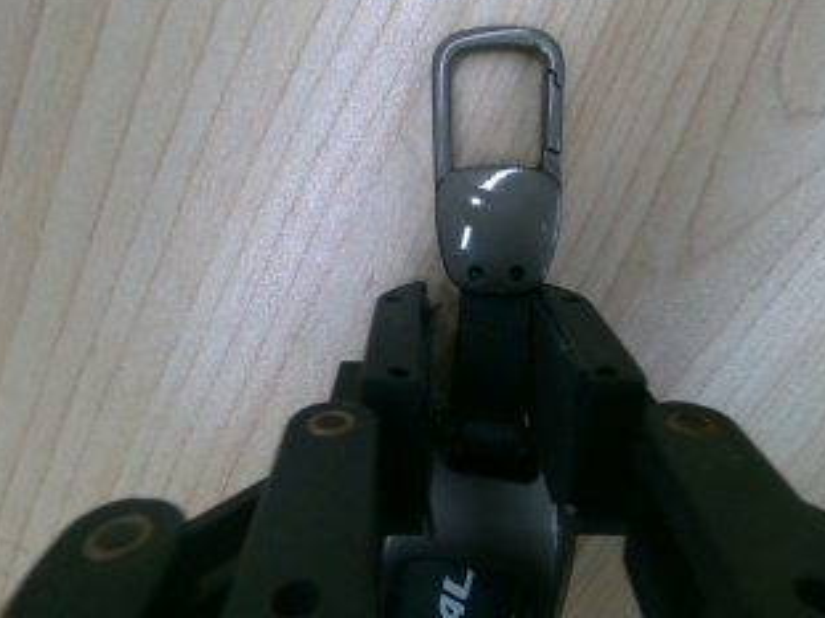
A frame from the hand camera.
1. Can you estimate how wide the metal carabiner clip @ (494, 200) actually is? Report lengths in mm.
20
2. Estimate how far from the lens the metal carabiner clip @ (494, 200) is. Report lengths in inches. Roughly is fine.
3
